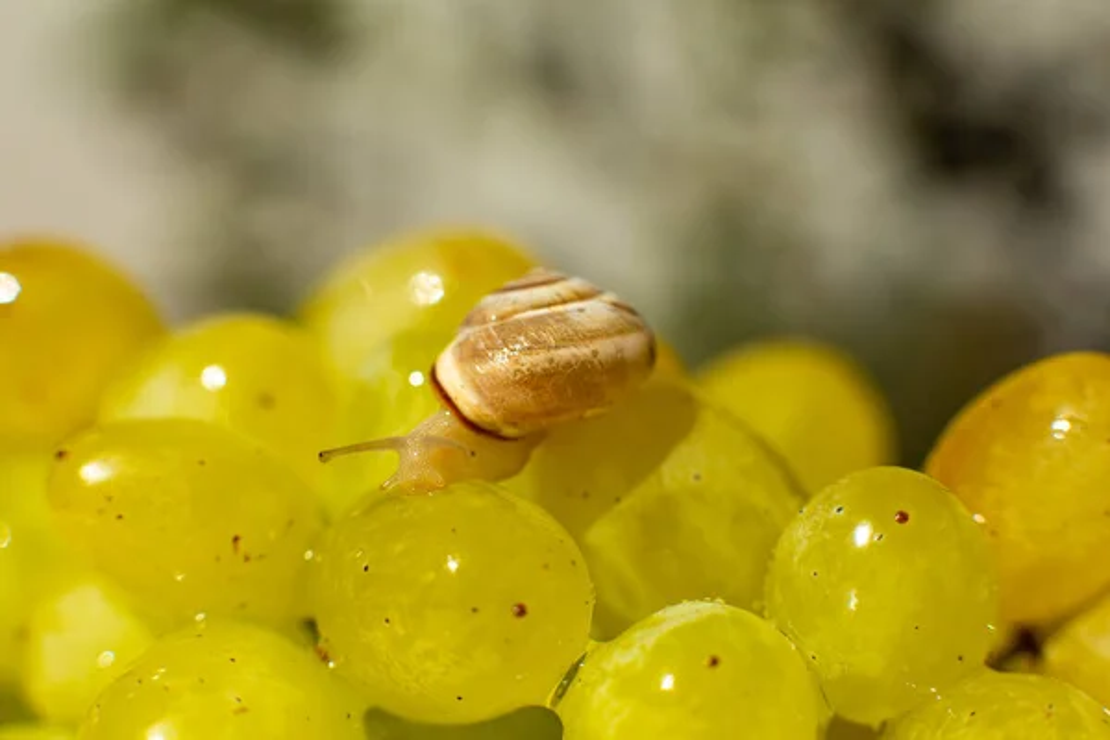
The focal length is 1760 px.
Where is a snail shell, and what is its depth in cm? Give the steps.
Position in the image: (542, 356)
Opposite edges: (433, 387), (648, 328)
Size in pixels = sqrt((648 - 433)^2 + (387 - 328)^2) = 223 px
True size ≈ 1.5 cm
Depth = focal length * true size / size in pixels = 1760 * 1.5 / 223 = 11.8 cm
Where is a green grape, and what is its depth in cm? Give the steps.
Position in the image: (450, 602)
Opposite edges: (313, 591), (587, 613)
Size in pixels = sqrt((587 - 313)^2 + (613 - 591)^2) = 275 px
True size ≈ 1.7 cm
Depth = focal length * true size / size in pixels = 1760 * 1.7 / 275 = 10.9 cm
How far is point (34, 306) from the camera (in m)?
0.14
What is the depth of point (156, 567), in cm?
11.8
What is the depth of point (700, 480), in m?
0.12
